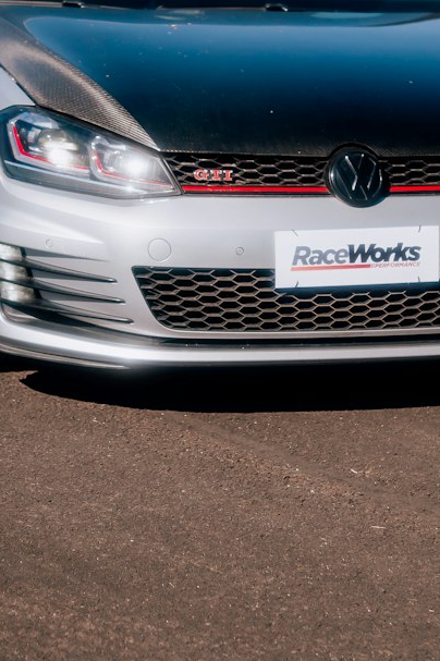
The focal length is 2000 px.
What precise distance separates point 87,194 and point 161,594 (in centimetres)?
133

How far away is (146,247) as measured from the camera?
4.96 m

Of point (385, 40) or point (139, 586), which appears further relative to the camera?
point (385, 40)

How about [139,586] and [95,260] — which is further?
[95,260]

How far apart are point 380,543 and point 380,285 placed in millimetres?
868

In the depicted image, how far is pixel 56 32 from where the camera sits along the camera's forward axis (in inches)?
218

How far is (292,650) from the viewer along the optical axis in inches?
149

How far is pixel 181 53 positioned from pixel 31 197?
65 centimetres

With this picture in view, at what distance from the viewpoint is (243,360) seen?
200 inches

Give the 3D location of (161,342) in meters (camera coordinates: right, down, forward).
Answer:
(-0.15, 0.03, 5.09)

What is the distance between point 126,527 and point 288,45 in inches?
67.2

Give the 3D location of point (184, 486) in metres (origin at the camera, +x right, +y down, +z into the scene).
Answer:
(-0.08, 0.37, 4.79)

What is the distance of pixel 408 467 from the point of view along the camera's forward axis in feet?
16.3

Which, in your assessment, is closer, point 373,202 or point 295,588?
point 295,588

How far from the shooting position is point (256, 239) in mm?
4949

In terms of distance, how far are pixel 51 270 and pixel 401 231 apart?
0.90 metres

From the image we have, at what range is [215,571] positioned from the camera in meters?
4.22

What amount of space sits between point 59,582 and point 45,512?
1.49 feet

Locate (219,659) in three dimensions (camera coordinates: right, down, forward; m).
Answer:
(0.00, 0.61, 3.74)

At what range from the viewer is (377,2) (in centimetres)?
628

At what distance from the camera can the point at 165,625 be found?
390 centimetres
